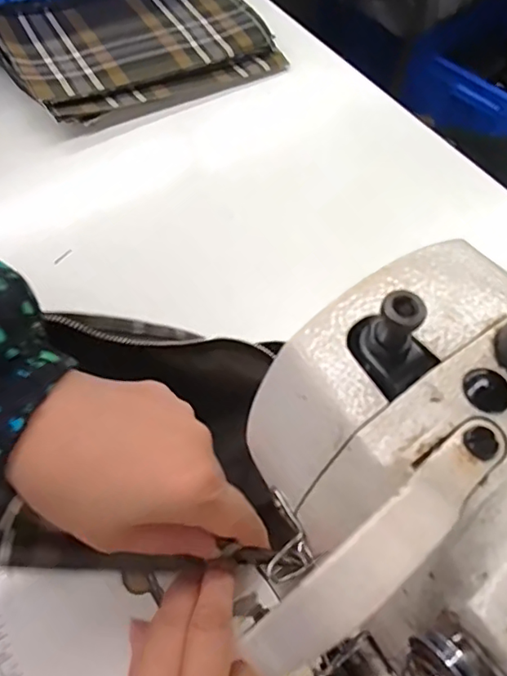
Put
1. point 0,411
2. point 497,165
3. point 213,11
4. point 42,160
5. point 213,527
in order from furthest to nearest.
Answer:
point 497,165 → point 213,11 → point 42,160 → point 213,527 → point 0,411

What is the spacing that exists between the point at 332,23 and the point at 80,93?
100.5 cm

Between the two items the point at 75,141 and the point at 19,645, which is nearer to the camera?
the point at 19,645

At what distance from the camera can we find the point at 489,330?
0.134 metres

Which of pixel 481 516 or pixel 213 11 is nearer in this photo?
pixel 481 516

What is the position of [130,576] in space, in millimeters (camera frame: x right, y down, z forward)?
(-67, 130, 307)

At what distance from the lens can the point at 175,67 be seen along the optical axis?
1.682ft

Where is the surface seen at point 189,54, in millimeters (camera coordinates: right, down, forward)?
(-64, -285, 521)

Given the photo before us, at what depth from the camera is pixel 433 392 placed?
0.125 metres

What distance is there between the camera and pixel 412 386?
0.127 meters

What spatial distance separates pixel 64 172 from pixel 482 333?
0.428m

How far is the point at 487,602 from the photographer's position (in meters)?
0.106

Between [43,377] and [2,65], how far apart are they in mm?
411

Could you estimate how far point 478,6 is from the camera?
3.975 ft

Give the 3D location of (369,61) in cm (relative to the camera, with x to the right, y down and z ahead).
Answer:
(29.2, -69.7, 130.3)

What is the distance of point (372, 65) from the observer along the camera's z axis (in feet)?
4.295

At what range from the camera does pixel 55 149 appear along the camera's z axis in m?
0.465

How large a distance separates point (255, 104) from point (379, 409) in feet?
1.572

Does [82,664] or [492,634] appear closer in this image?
[492,634]

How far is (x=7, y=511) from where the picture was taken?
0.886 feet

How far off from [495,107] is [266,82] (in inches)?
26.16

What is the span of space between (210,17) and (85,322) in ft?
1.352

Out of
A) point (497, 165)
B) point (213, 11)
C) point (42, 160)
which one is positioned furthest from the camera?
point (497, 165)
